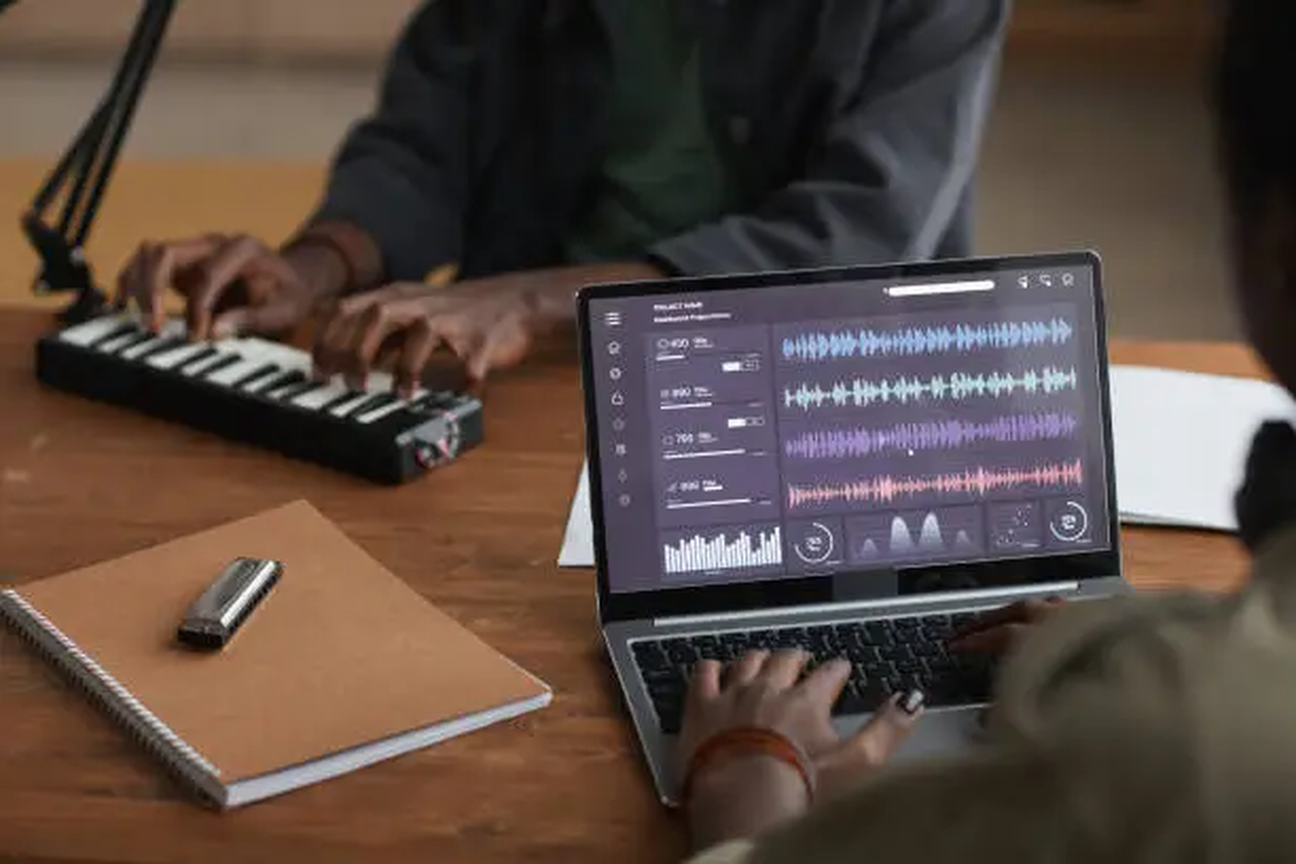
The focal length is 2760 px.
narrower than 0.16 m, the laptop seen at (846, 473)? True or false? False.
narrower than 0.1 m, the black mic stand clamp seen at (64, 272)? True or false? True.
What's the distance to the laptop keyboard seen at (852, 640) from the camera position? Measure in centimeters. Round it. 176 cm.
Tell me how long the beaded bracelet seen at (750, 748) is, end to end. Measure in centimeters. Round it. 7 cm.
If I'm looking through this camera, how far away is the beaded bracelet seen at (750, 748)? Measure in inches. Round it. 64 in.
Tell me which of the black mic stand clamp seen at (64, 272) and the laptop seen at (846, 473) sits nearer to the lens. The laptop.
